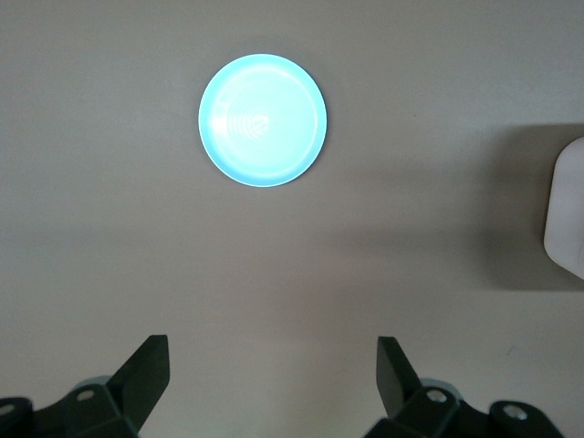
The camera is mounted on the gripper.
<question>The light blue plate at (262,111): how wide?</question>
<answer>0.184 m</answer>
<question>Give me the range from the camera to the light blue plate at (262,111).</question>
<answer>0.518 m</answer>
